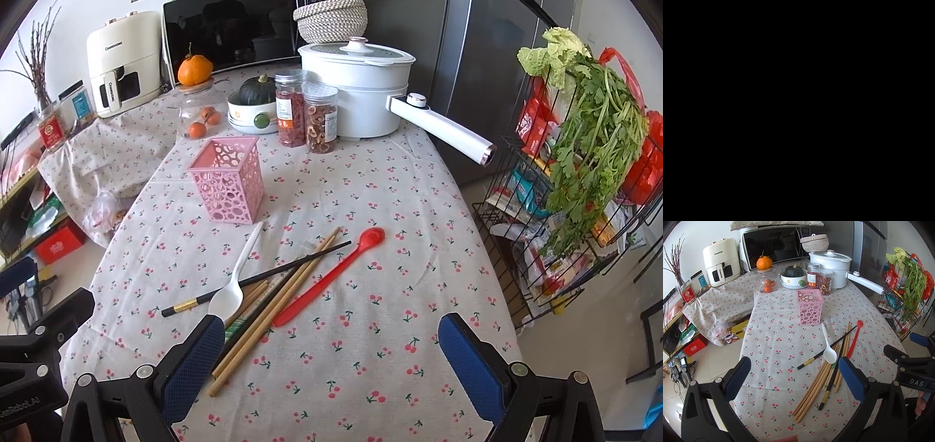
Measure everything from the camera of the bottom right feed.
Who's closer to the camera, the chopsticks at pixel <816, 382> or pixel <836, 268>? The chopsticks at pixel <816, 382>
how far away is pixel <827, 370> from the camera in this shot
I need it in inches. 9.5 in
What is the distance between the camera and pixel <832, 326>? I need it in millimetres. 344 mm
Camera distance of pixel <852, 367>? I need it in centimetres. 8.0 cm
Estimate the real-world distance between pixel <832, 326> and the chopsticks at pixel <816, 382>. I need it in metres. 0.196 m
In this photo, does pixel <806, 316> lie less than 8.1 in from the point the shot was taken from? No
